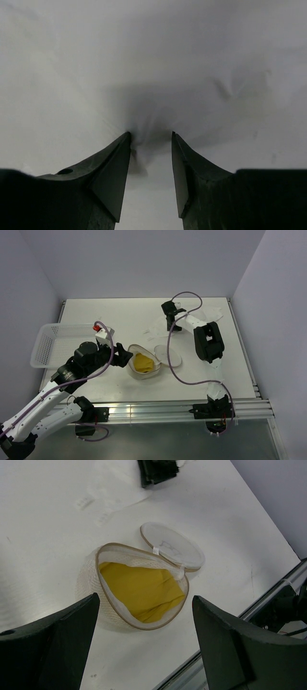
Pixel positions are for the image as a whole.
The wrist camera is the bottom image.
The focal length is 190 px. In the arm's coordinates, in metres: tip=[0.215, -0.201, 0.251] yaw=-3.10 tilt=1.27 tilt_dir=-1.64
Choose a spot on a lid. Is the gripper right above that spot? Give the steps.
Lid: pixel (173, 546)
Going straight down, the gripper lands at: (117, 619)
Gap right in the image: about 0.130 m
Gap up in the image: about 0.189 m
Image right, in the arm's axes = (cos(yaw), sin(yaw)) = (cos(-3.10), sin(-3.10)) = (-0.999, -0.042)
Image up, in the arm's axes = (-sin(yaw), cos(yaw)) = (0.042, -0.999)
Move = gap right * image right + gap up * image up = 0.130 * (-0.999, -0.042) + 0.189 * (0.042, -0.999) = (-0.122, -0.194) m
Target = tip + move = (0.215, -0.201) + (-0.122, -0.194) = (0.093, -0.395) m
Length of the move = sqrt((-0.122)^2 + (-0.194)^2) = 0.229 m
Lined up (within 0.02 m)? 0.229 >= 0.02, so no
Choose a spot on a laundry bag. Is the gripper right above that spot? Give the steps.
Laundry bag: pixel (88, 580)
Going straight down, the gripper lands at: (117, 619)
Gap right in the image: about -0.045 m
Gap up in the image: about 0.053 m
Image right, in the arm's axes = (cos(yaw), sin(yaw)) = (cos(-3.10), sin(-3.10)) = (-0.999, -0.042)
Image up, in the arm's axes = (-sin(yaw), cos(yaw)) = (0.042, -0.999)
Move = gap right * image right + gap up * image up = -0.045 * (-0.999, -0.042) + 0.053 * (0.042, -0.999) = (0.047, -0.051) m
Target = tip + move = (0.215, -0.201) + (0.047, -0.051) = (0.262, -0.252) m
Length of the move = sqrt(0.047^2 + (-0.051)^2) = 0.069 m
Lined up (within 0.02 m)? 0.069 >= 0.02, so no
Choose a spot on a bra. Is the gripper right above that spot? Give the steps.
Bra: pixel (139, 589)
Going straight down, the gripper lands at: (117, 619)
Gap right in the image: about 0.038 m
Gap up in the image: about 0.057 m
Image right, in the arm's axes = (cos(yaw), sin(yaw)) = (cos(-3.10), sin(-3.10)) = (-0.999, -0.042)
Image up, in the arm's axes = (-sin(yaw), cos(yaw)) = (0.042, -0.999)
Move = gap right * image right + gap up * image up = 0.038 * (-0.999, -0.042) + 0.057 * (0.042, -0.999) = (-0.036, -0.059) m
Target = tip + move = (0.215, -0.201) + (-0.036, -0.059) = (0.179, -0.260) m
Length of the move = sqrt((-0.036)^2 + (-0.059)^2) = 0.069 m
Lined up (within 0.02 m)? 0.069 >= 0.02, so no
